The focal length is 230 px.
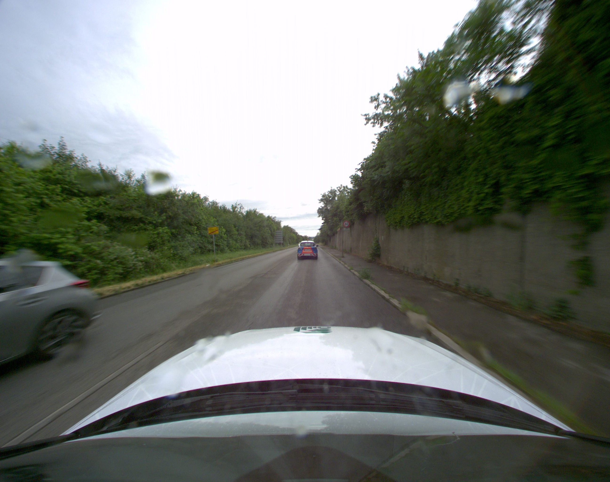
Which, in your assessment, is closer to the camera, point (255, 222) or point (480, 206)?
point (480, 206)

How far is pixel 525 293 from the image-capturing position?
14.5 feet

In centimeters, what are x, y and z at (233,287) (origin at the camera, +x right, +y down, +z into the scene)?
(-259, 160, 785)

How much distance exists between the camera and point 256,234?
1708 inches

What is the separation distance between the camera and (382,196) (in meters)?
12.3

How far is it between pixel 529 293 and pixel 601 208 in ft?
5.95

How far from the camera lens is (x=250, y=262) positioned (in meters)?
18.4

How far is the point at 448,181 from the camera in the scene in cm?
676

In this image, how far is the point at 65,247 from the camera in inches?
320

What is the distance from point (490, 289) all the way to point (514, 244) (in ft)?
3.89

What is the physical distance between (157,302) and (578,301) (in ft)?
28.8

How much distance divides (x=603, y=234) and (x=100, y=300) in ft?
26.0

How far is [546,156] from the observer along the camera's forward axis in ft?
12.6

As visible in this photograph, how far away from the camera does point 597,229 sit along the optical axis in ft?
11.0

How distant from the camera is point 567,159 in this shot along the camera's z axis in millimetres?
3579

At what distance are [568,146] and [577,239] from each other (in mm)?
1438

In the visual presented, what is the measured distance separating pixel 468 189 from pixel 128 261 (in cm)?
1294

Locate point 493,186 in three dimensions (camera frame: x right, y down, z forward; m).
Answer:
(4.19, -1.18, 5.20)

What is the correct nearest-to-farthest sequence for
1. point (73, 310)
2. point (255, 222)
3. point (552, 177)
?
point (73, 310)
point (552, 177)
point (255, 222)

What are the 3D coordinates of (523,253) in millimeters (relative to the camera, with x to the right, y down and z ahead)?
(4255, 268, 4546)

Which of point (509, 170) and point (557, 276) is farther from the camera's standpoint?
point (509, 170)

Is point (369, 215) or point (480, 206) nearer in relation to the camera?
point (480, 206)

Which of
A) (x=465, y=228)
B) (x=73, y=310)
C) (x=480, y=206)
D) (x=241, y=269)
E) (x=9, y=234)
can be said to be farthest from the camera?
(x=241, y=269)
